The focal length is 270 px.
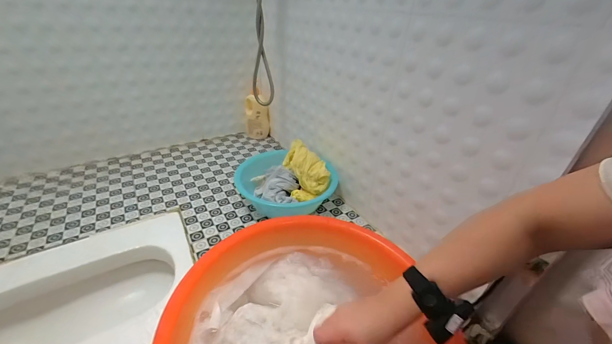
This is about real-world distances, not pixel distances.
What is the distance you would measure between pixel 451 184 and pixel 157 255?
768 millimetres

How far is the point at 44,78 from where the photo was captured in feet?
2.677

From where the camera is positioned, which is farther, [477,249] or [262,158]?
[262,158]

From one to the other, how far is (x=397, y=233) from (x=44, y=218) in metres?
1.017

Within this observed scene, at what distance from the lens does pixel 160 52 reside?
36.25 inches

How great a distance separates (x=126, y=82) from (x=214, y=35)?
1.118 ft

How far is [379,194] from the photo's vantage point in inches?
29.90

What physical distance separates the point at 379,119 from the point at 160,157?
2.856 ft

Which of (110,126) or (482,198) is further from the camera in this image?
(110,126)

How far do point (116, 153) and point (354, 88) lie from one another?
92.0 centimetres

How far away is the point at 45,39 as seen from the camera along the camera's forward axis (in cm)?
77.3

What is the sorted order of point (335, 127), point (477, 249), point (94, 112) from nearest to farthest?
point (477, 249) < point (335, 127) < point (94, 112)

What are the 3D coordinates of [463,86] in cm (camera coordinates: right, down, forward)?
(28.4, -15.4, 48.2)

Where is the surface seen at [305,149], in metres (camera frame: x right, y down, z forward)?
(-0.002, -0.073, 0.878)

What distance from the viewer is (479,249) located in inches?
13.16

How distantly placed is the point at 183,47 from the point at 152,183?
48.7 cm

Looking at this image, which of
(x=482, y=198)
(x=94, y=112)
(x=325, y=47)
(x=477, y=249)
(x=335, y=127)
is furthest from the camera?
(x=94, y=112)

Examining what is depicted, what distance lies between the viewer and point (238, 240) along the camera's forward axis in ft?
1.890

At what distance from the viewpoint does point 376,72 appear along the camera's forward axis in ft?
2.105

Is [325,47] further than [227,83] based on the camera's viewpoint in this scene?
No

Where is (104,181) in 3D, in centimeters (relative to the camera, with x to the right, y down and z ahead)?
(-69.9, 3.4, 92.9)

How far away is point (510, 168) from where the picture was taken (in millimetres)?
457

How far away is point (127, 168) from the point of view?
100.0 cm
